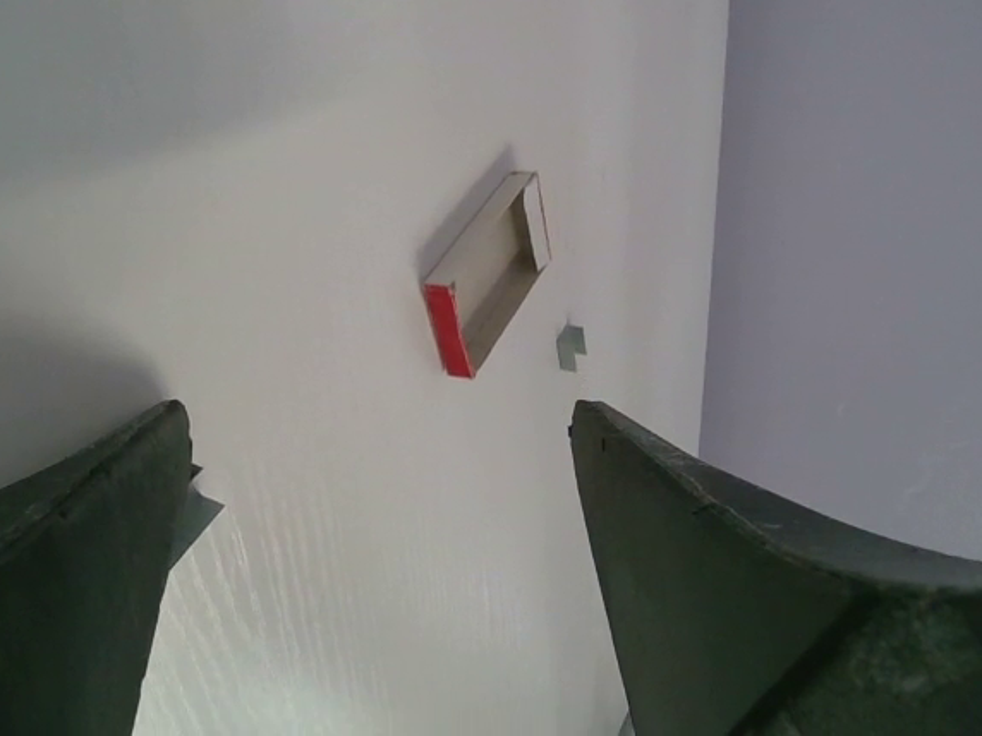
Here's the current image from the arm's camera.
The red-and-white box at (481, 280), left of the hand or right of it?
The red-and-white box at (481, 280)? right.
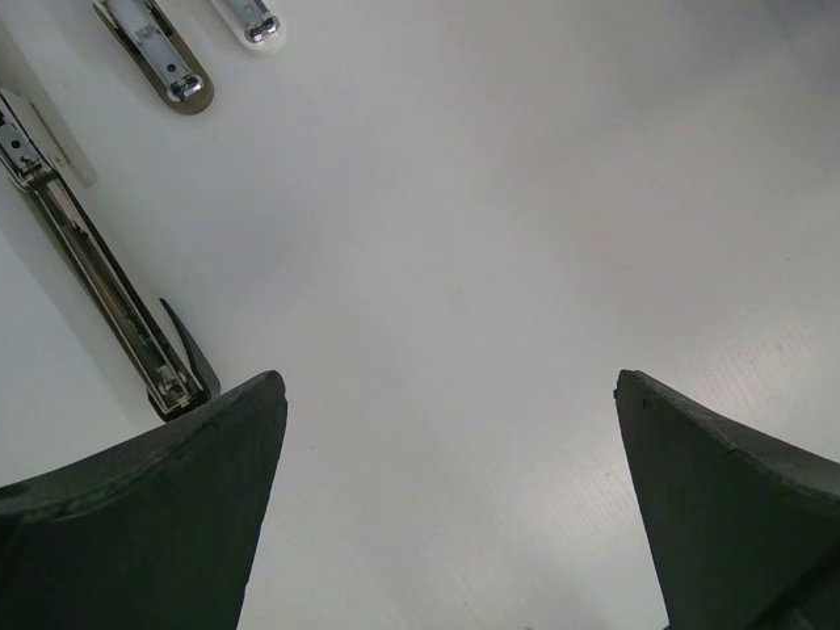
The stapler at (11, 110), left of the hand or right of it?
The stapler at (11, 110)? left.
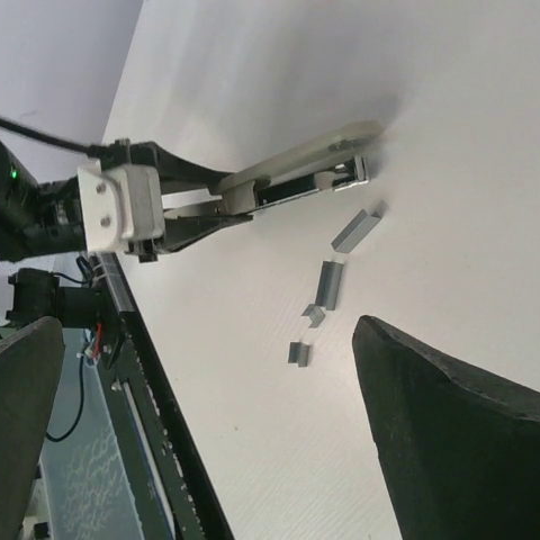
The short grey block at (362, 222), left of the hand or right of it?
The short grey block at (362, 222)? right.
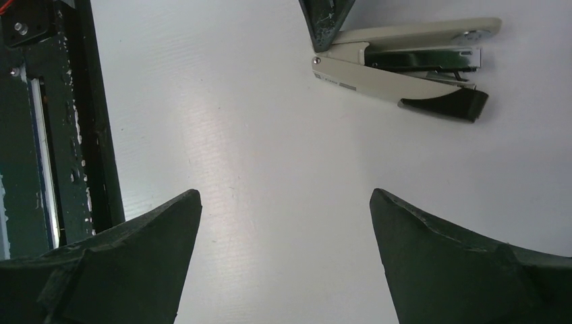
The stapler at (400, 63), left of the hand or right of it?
The stapler at (400, 63)? right.
